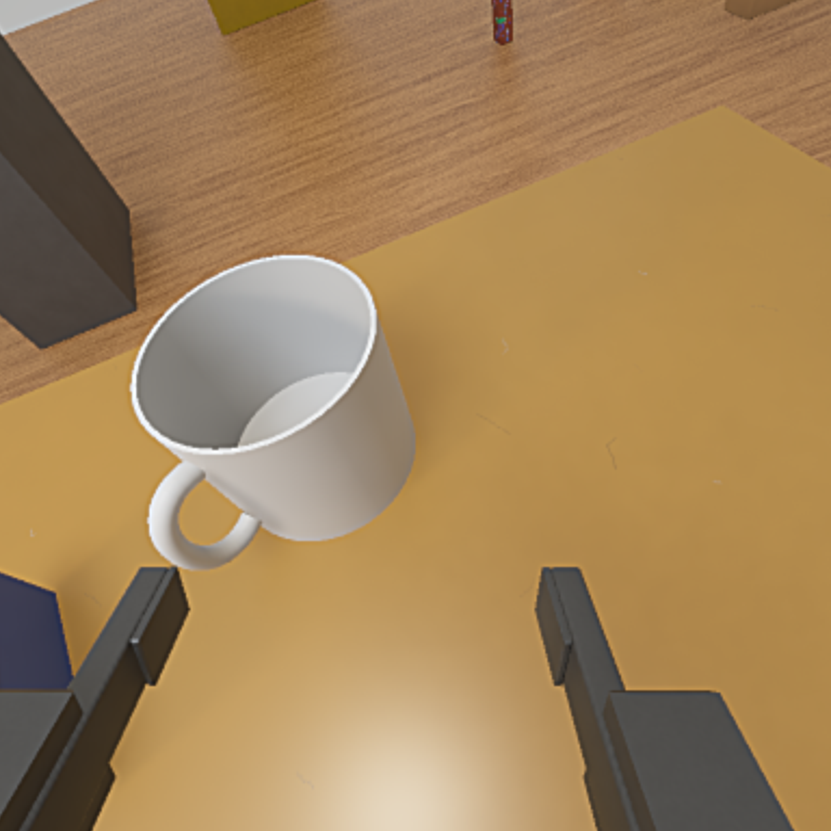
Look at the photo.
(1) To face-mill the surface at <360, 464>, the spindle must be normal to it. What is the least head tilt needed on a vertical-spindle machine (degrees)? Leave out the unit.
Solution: 89
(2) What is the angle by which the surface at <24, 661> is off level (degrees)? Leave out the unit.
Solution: 90
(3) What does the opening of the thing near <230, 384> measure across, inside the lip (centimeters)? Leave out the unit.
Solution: 9.6
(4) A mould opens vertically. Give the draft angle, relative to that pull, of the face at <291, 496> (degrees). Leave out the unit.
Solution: 1
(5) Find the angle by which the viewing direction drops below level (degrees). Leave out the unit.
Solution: 55
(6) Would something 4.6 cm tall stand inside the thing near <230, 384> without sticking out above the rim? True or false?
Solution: True.
